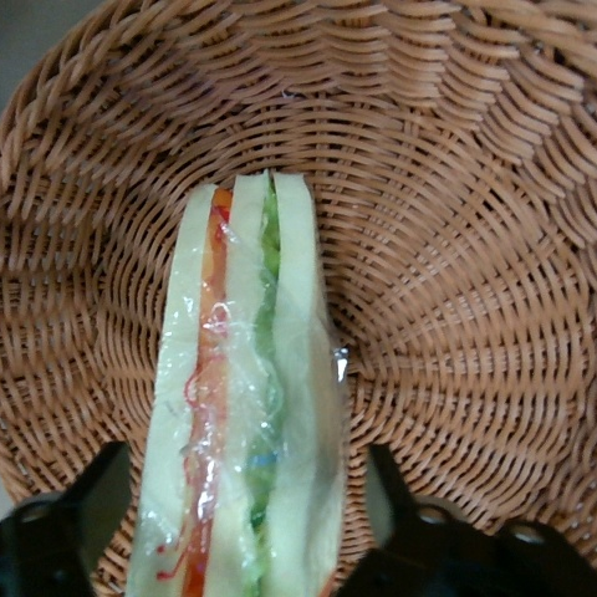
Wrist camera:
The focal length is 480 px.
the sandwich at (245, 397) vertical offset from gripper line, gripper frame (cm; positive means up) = 3
